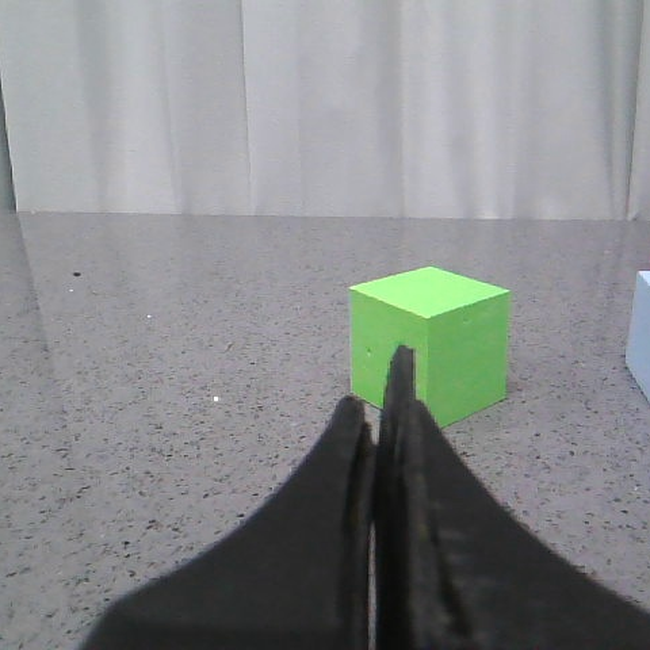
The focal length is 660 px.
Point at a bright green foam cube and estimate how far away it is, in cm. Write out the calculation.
Position in the image: (448, 317)
Endpoints: (351, 346), (507, 346)
Apparent size = 507 - 351 = 156 px
Physical size ≈ 8.1 cm
Distance = focal length * physical size / apparent size = 660 * 8.1 / 156 = 34.3 cm
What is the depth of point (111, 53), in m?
0.76
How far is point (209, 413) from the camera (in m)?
0.34
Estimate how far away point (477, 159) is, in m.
0.77
